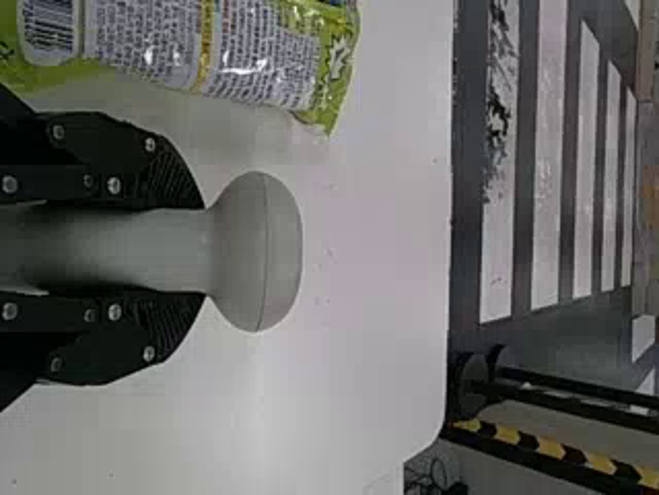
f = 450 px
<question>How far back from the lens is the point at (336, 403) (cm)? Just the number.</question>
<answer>38.7</answer>
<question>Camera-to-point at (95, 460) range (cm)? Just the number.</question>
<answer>24.8</answer>
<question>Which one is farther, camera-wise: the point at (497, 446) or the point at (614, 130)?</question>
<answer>point at (614, 130)</answer>
